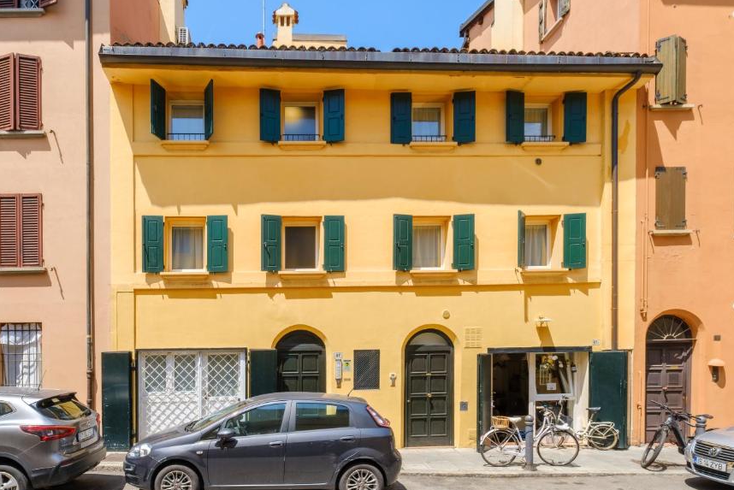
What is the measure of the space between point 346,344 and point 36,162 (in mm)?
7327

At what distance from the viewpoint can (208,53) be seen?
10194mm

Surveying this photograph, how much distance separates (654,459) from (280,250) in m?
8.07

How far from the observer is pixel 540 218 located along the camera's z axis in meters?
12.0

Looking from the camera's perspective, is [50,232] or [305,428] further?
[50,232]

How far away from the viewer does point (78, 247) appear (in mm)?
10661

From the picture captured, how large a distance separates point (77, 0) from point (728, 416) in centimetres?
1620

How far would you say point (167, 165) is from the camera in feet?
35.6

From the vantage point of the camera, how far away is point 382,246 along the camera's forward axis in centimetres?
1138

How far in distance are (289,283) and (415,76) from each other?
4.95m

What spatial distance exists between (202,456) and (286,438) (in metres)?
1.22

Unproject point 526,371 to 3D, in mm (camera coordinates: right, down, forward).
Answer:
(3463, 2754, 11997)

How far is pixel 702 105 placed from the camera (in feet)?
38.8

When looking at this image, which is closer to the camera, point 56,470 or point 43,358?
point 56,470

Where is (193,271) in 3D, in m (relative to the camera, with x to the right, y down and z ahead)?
(-3.58, 0.55, 10.95)

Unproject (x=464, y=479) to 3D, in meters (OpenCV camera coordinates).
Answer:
(1.68, 4.05, 9.50)

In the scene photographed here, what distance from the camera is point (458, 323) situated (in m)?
11.5

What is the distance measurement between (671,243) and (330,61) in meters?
8.13

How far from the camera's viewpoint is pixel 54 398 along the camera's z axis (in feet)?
25.6

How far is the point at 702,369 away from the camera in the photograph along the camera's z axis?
11926 millimetres
